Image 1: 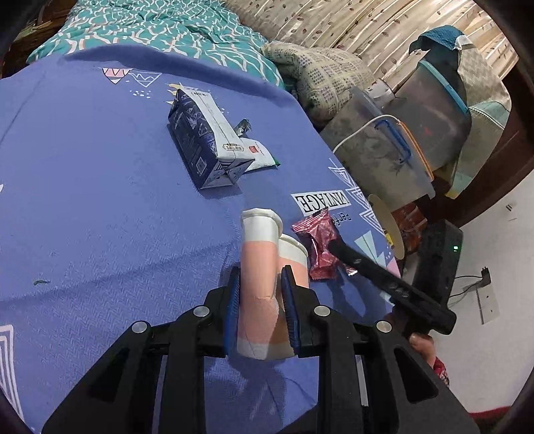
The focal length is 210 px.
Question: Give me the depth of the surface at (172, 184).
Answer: 17.9 cm

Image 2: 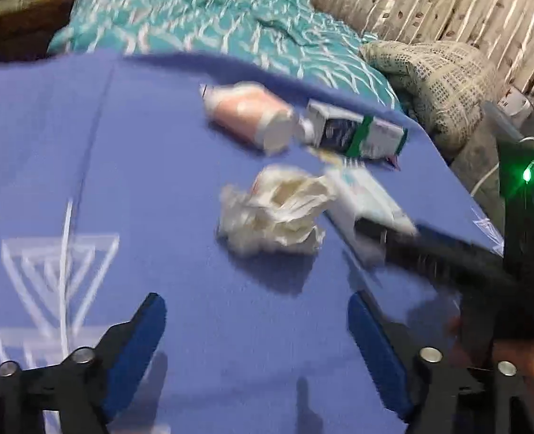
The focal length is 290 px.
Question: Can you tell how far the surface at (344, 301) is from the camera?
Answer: 21.1 cm

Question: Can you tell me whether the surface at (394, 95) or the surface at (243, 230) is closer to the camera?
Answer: the surface at (243, 230)

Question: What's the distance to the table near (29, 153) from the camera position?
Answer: 19.1 cm

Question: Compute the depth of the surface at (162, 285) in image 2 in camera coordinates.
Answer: 16.9 cm

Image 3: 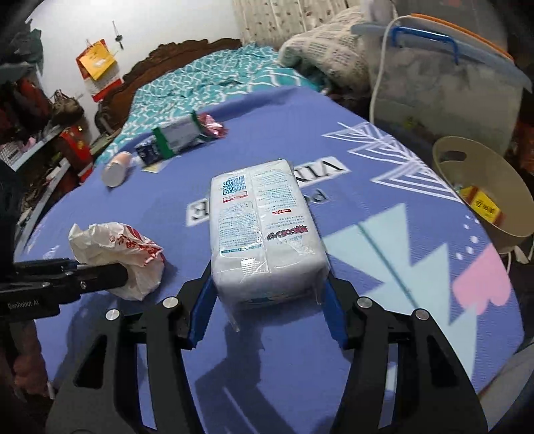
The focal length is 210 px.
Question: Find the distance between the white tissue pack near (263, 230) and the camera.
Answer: 11.1 cm

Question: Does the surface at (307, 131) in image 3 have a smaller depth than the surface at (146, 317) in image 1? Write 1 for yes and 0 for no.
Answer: 0

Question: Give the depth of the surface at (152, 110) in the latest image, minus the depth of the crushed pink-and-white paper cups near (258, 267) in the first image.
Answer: 83.7 cm

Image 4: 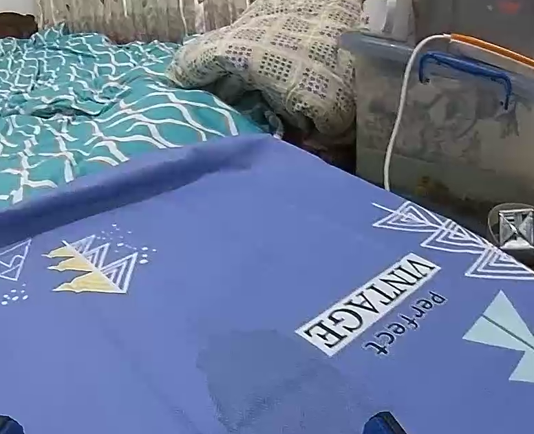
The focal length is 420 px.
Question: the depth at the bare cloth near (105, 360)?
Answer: 28.4 cm

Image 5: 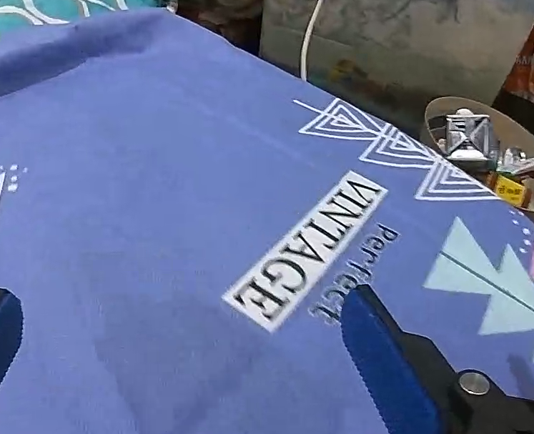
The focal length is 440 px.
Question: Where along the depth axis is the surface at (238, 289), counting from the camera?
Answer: 26.3 cm

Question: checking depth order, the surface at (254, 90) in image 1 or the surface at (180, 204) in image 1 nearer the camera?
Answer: the surface at (180, 204) in image 1

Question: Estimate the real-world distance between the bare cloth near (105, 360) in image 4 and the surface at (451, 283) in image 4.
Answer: 31.6 cm

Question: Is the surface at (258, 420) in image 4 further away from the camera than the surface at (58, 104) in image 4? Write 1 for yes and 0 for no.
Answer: 0

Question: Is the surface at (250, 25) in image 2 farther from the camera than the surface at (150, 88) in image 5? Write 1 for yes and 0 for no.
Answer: 1

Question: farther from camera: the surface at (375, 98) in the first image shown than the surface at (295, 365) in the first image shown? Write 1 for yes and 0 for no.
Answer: 1

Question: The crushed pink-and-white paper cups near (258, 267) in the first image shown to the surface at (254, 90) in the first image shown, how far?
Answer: 48.0 cm

